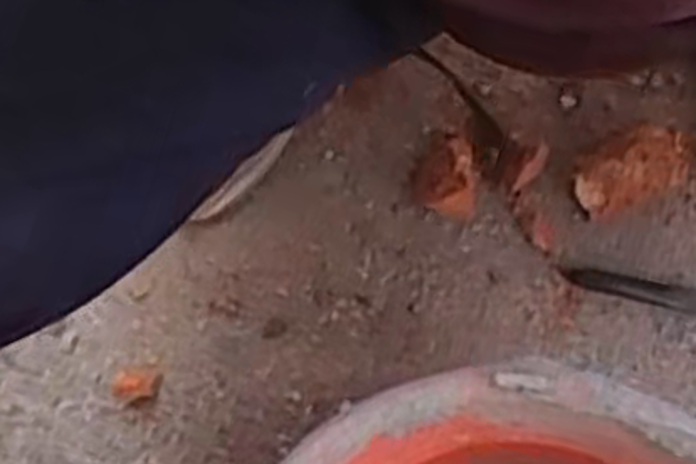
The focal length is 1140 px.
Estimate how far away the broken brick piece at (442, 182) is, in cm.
69.4
